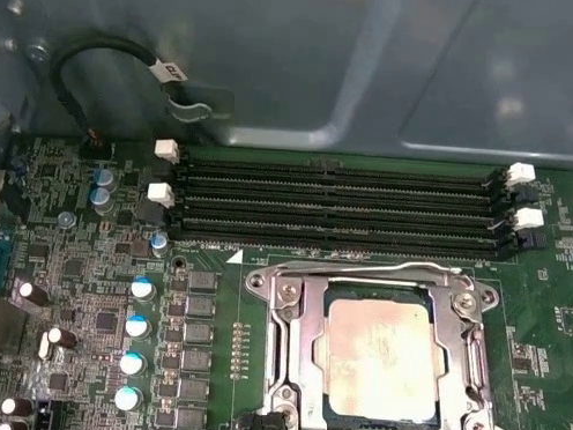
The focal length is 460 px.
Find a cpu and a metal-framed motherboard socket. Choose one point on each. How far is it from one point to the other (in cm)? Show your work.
Cpu: pixel (379, 358), depth ≈ 16.8 cm
Metal-framed motherboard socket: pixel (291, 354), depth ≈ 17.1 cm
Gap in the image plane ≈ 3.2 cm
Depth gap = 17.1 − 16.8 = 0.3 cm
Distance = √(gap in the image plane² + depth gap²) = √(3.2² + 0.3²) = 3.2 cm
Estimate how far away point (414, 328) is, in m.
0.172
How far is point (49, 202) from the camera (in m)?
0.197
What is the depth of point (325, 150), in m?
0.207
